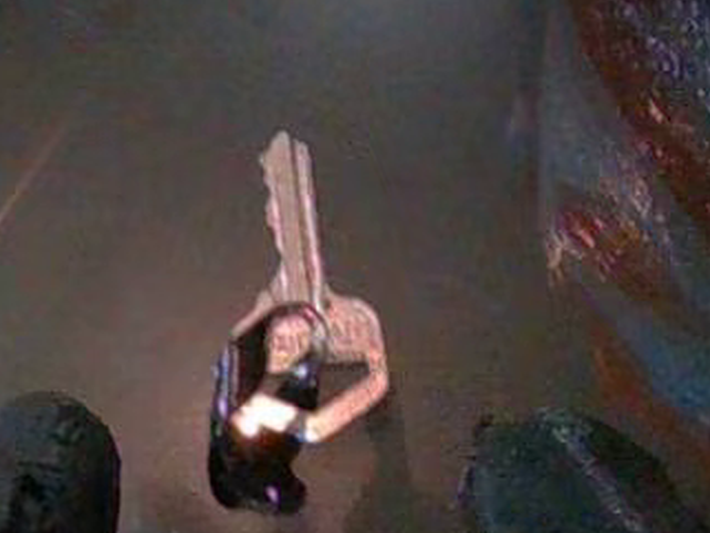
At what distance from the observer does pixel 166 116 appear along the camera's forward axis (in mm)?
192

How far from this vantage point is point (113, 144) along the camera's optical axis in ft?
0.627

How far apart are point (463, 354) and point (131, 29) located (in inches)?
4.50

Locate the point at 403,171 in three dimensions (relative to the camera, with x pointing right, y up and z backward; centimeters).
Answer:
(0.9, 1.7, -17.2)

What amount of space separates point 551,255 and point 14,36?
13.9 cm

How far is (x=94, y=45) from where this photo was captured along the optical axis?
207mm

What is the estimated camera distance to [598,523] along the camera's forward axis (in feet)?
0.248

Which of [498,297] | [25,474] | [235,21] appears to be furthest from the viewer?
[235,21]

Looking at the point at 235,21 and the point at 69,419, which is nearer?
the point at 69,419

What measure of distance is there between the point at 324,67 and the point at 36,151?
0.216ft

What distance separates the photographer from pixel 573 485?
0.081 meters

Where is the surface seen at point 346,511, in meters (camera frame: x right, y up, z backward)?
(-0.001, -0.037, -0.133)

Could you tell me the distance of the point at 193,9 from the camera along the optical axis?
206mm

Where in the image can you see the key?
(301, 324)

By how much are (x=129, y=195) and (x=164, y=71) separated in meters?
0.033

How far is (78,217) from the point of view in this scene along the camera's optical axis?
0.182m

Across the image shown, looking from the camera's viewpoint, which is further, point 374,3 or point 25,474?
point 374,3

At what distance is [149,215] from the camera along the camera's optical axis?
0.585 feet
